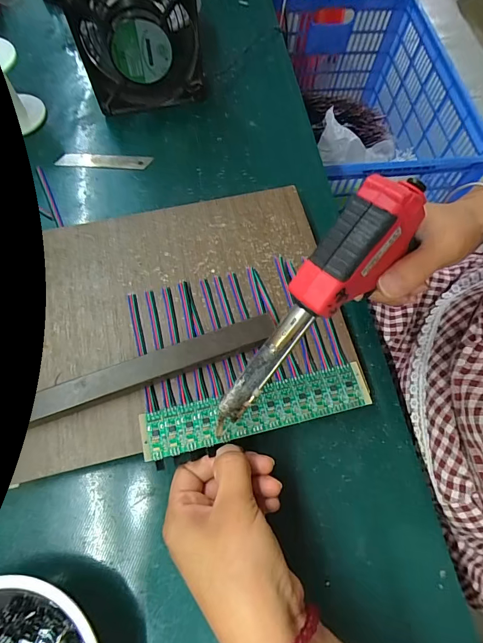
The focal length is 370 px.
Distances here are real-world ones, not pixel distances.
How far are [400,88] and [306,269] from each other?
1.258 metres

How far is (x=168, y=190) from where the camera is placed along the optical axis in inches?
15.21

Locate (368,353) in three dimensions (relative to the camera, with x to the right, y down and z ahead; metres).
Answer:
(0.109, 0.028, 0.315)

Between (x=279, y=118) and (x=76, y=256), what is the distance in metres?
0.274

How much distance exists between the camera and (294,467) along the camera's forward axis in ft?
0.923

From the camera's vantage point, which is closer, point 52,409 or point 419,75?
point 52,409

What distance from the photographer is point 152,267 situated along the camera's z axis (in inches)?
12.12

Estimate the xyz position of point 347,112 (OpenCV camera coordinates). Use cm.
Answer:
(33.9, -66.9, 117.6)

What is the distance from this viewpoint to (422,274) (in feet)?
0.757

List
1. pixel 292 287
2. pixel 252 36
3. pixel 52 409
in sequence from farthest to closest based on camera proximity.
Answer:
1. pixel 252 36
2. pixel 52 409
3. pixel 292 287

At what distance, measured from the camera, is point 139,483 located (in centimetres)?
27.6

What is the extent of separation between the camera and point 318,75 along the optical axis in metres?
1.233

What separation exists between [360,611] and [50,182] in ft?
1.507

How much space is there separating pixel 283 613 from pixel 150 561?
115 millimetres

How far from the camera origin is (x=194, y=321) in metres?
0.289

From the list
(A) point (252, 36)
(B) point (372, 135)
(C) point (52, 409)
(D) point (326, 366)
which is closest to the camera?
(C) point (52, 409)

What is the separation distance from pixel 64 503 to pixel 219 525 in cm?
13.9

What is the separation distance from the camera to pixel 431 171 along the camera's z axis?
0.821 metres

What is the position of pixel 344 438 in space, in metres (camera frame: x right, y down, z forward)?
(0.081, 0.092, 0.288)

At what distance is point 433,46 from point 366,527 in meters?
1.169

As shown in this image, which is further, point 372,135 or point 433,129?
point 372,135

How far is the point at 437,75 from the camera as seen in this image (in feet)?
3.271
